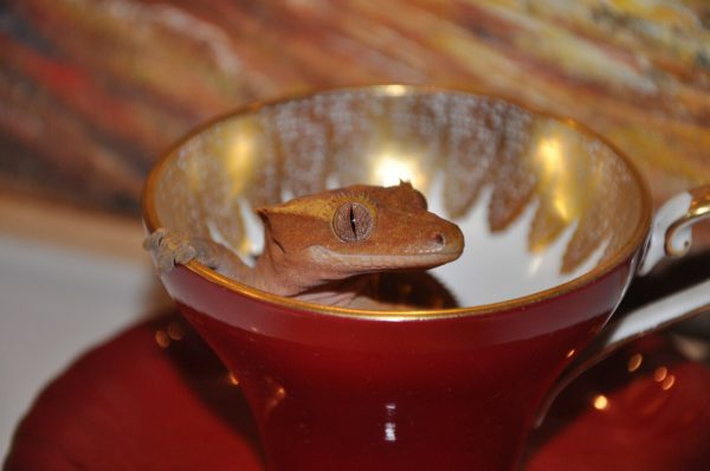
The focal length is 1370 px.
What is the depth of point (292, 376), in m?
0.216
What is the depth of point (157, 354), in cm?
28.2
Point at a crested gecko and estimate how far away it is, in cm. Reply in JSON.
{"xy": [329, 244], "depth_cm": 22.1}
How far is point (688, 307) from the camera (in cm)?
23.1
